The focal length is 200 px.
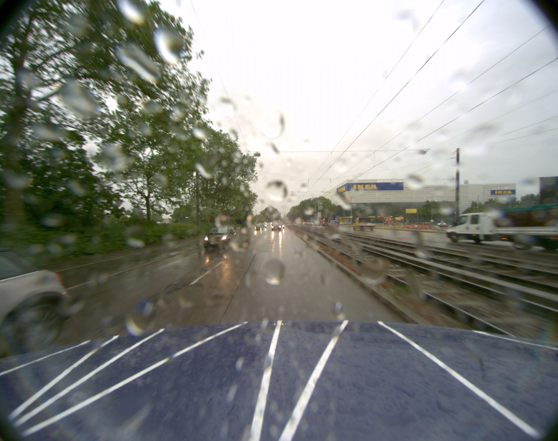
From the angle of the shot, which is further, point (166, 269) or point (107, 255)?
point (107, 255)

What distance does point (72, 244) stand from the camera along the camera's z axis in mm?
9120

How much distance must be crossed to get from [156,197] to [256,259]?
13021 millimetres

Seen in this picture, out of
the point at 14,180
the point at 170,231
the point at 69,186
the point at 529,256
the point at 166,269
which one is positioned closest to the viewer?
the point at 166,269

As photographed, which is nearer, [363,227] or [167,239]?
[167,239]

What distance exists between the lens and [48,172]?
9.11m

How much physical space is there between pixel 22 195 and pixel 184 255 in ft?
23.3

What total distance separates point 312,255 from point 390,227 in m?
39.9

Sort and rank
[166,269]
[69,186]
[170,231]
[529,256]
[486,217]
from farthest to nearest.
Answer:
[170,231] > [486,217] > [69,186] > [529,256] > [166,269]

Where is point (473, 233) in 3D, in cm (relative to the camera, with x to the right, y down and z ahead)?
(1331, 73, 1352)

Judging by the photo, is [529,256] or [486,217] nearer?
[529,256]

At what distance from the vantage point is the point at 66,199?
940 centimetres

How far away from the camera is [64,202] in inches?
382

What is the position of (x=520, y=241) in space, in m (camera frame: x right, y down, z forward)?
(13.35, 1.06, 10.89)

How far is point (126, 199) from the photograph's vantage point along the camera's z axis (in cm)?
1514

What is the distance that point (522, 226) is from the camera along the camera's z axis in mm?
10620

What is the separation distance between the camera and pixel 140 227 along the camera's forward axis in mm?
15780

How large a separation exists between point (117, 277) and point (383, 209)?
2373 inches

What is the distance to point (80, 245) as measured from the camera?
9578 millimetres

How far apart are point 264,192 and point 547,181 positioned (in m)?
26.8

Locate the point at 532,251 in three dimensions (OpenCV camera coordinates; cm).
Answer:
(1337, 154, 1040)

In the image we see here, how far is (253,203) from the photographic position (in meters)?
59.8

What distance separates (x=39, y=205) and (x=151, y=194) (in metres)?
8.61
